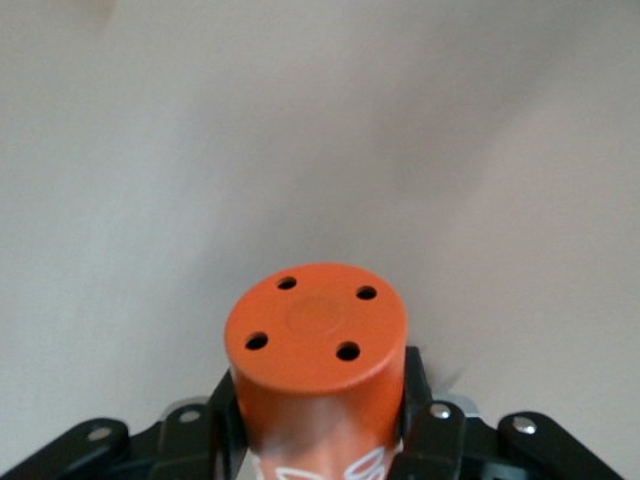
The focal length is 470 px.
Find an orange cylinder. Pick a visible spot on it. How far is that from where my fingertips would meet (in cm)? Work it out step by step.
Where the fingertips would meet: at (329, 372), depth ≈ 16.4 cm
Orange cylinder: at (315, 335), depth ≈ 11.3 cm
Forward = object depth - fingertip depth = 11.3 - 16.4 = -5.1 cm
Right of the fingertips ≈ 0.0 cm
Down from the fingertips ≈ -2.8 cm
Total distance = √(forward² + right² + down²) = √((-5.1)² + 0.0² + (-2.8)²) = 5.8 cm
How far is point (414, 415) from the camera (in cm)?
11.6
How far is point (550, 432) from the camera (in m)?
0.104
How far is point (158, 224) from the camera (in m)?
0.269
